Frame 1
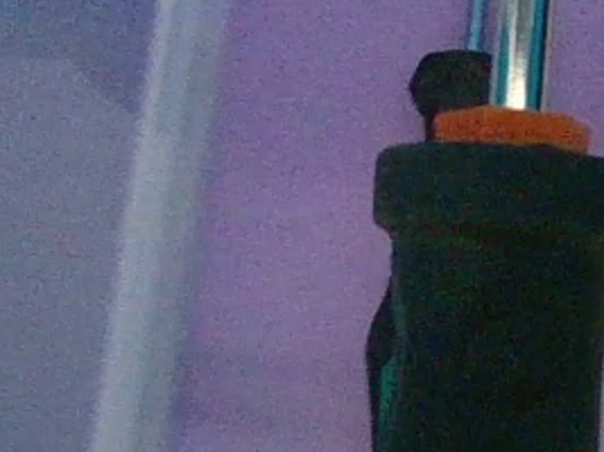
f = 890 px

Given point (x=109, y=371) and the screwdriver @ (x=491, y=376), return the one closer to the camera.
screwdriver @ (x=491, y=376)
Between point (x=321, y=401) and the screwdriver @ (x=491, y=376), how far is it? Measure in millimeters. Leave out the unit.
141
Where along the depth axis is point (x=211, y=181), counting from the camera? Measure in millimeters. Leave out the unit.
226
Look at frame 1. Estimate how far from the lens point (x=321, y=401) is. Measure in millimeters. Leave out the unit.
208
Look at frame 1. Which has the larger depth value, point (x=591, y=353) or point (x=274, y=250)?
point (x=274, y=250)
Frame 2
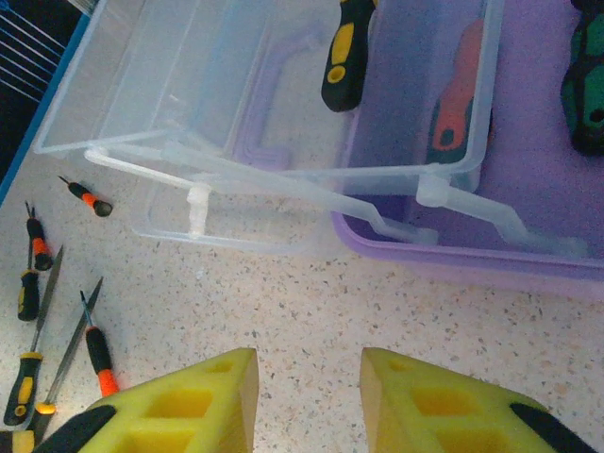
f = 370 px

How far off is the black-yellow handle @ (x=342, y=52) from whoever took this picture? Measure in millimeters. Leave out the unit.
155
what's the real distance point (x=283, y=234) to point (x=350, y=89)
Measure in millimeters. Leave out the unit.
124
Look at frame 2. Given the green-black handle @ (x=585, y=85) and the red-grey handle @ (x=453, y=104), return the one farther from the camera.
red-grey handle
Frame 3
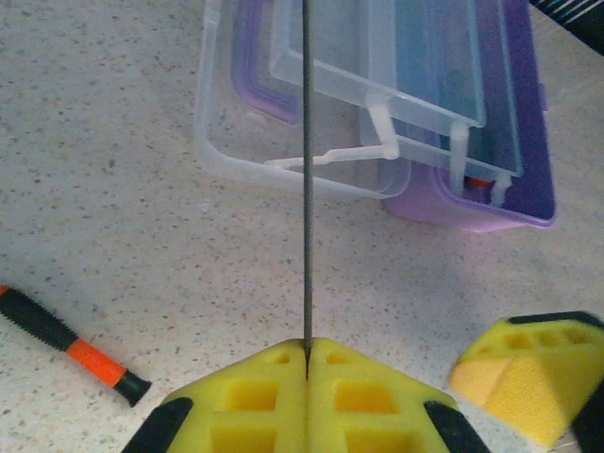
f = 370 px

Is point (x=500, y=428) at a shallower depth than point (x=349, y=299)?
No.
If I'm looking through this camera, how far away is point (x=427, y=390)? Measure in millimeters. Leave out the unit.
66
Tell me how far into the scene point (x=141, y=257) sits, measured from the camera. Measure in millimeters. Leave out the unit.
229
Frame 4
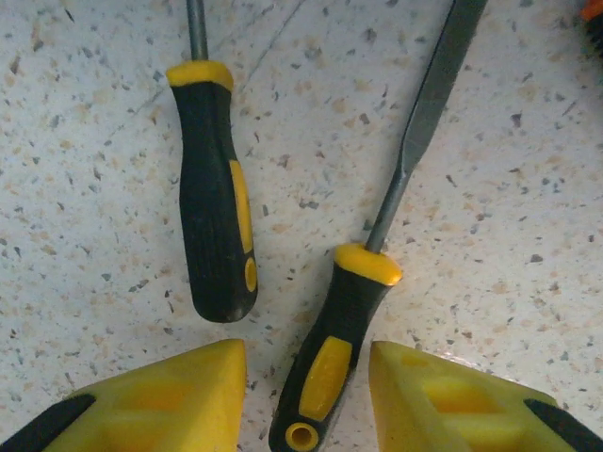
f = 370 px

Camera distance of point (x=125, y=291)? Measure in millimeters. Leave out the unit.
107
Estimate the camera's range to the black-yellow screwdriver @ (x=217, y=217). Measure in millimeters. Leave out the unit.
82
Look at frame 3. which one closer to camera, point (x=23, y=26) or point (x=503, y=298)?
point (x=23, y=26)
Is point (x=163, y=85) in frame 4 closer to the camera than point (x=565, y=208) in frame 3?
Yes.
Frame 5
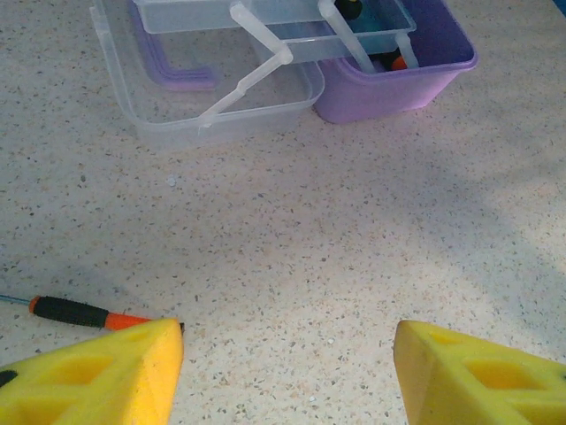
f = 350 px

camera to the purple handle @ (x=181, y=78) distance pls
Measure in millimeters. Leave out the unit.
308
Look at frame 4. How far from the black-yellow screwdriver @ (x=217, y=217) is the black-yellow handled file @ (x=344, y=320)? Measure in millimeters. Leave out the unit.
39
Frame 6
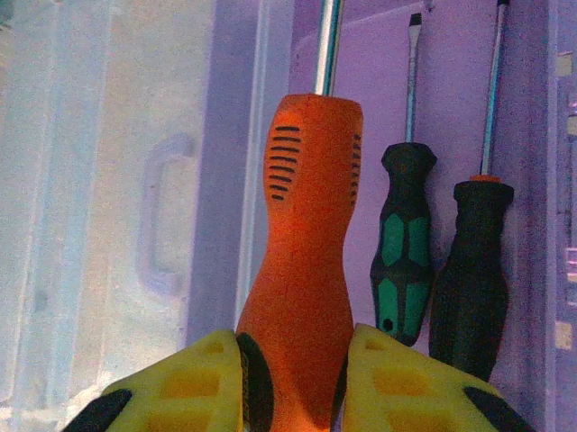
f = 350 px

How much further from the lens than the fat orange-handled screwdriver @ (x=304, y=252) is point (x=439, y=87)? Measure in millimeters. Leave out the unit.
112
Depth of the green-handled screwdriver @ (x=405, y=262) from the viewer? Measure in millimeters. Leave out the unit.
163
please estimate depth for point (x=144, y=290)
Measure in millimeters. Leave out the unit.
304
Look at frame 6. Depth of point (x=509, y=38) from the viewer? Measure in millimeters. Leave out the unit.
174
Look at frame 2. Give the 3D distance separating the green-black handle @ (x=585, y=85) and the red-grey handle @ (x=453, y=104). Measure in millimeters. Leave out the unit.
54
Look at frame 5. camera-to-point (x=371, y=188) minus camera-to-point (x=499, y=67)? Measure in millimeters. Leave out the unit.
-126
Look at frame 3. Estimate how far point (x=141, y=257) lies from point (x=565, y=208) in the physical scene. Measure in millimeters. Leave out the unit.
505
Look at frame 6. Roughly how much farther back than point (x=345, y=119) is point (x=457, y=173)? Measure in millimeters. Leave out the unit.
103
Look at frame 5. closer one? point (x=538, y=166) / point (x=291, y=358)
point (x=291, y=358)
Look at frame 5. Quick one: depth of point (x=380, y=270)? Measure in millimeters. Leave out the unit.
290
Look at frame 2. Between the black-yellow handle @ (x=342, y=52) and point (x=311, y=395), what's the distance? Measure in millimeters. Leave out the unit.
176
